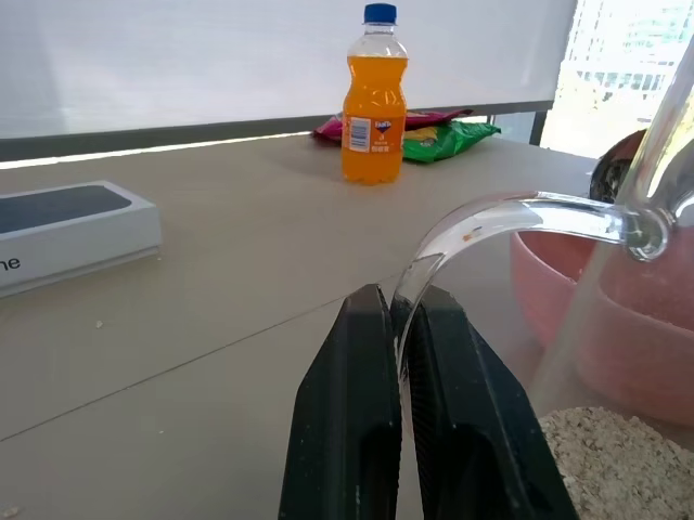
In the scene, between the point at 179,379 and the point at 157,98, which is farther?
the point at 157,98

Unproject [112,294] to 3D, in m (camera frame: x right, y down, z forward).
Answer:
(-0.130, 0.018, 0.236)

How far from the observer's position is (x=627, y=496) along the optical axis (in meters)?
0.126

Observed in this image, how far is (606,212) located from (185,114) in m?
0.703

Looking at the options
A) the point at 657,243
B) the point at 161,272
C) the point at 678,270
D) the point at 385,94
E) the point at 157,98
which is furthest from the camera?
the point at 157,98

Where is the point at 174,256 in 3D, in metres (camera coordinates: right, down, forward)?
(-0.113, -0.004, 0.280)

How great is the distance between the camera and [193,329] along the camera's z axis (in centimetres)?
21.0

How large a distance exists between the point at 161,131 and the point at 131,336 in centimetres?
53.6

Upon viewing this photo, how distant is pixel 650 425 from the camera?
150 millimetres

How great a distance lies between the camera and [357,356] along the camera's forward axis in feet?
0.219

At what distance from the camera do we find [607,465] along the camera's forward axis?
0.134 meters

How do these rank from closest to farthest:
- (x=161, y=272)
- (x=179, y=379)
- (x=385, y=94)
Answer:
(x=179, y=379) → (x=161, y=272) → (x=385, y=94)

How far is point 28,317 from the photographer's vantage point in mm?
212

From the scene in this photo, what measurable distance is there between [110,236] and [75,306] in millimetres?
47

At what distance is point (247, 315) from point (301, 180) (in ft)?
0.837

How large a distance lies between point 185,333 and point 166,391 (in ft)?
0.133

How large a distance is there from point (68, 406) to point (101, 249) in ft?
0.368

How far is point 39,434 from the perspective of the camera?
0.150 meters

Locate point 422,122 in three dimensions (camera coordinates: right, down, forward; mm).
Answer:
(102, -188, 574)

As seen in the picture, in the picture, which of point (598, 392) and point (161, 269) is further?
point (161, 269)

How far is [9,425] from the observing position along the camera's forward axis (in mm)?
153

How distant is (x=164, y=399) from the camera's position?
16.8 centimetres
